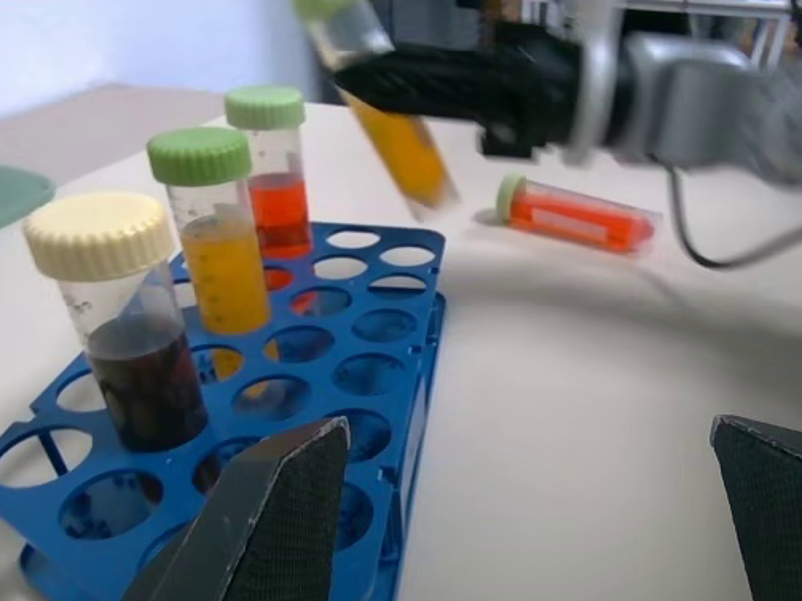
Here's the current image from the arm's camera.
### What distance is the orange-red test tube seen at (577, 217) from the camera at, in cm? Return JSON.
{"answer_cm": 42.8}

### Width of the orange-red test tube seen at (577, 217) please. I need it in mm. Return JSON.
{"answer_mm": 33}

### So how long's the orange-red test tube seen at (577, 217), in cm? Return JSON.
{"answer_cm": 11.0}

